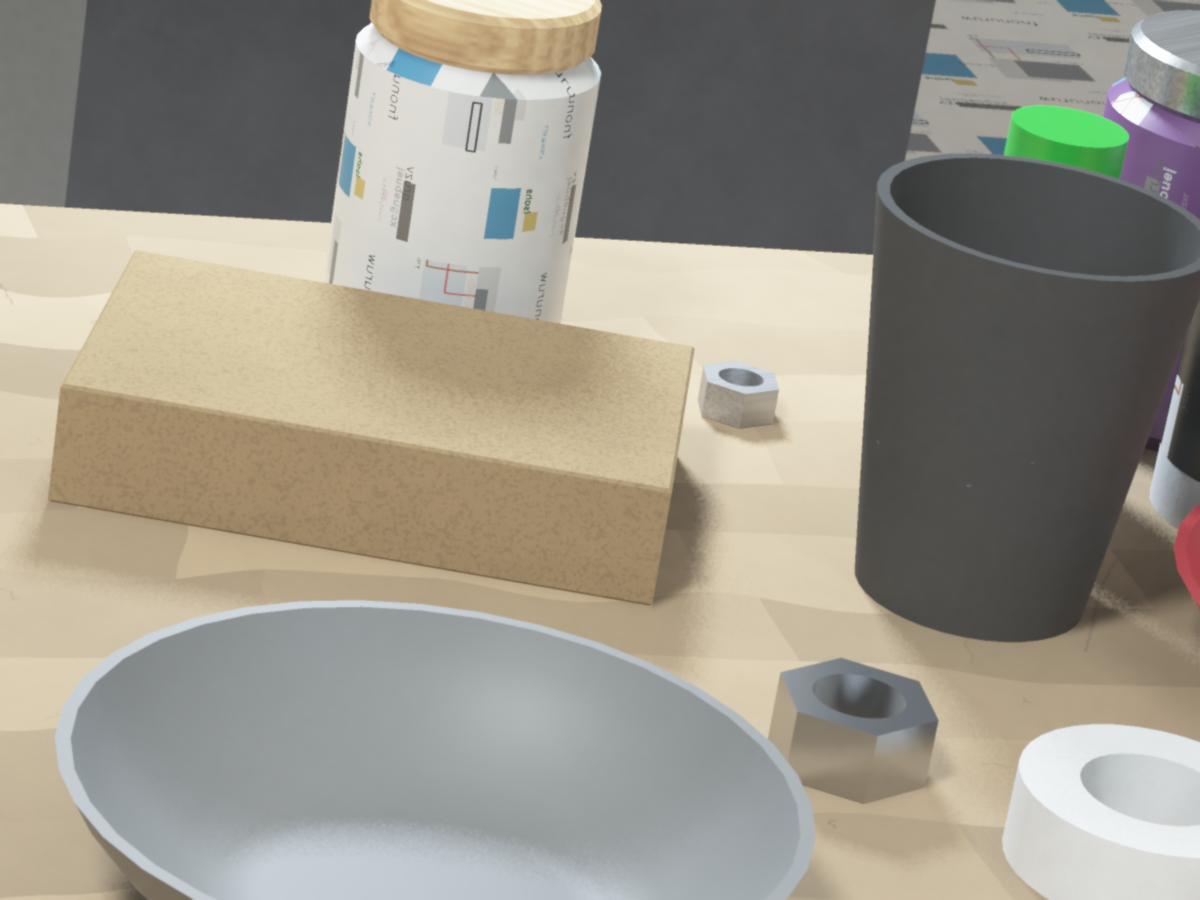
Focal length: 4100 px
**Question:** Please report the distance between the lens and the cup @ x=1011, y=384. (Unit: inches)
**Answer:** Approximately 37.1 inches.

**Question:** How far back from the lens is the surface at x=505, y=535, in inches?
**Answer:** Approximately 37.9 inches.

**Question:** What's the depth of the nut @ x=854, y=729 in this frame, in inches?
**Answer:** Approximately 34.9 inches.

**Question:** What's the camera depth reading for the jar @ x=466, y=152, in inches?
**Answer:** Approximately 40.8 inches.

**Question:** What's the camera depth reading for the surface at x=929, y=542, in inches?
**Answer:** Approximately 38.2 inches.

**Question:** Give the depth of the surface at x=1171, y=871 relative to the camera. (Unit: inches)
**Answer:** Approximately 33.5 inches.

**Question:** In three-dimensional space, how far apart are the jar @ x=466, y=152 and the cup @ x=1011, y=384, in inches?
**Answer:** Approximately 6.7 inches.

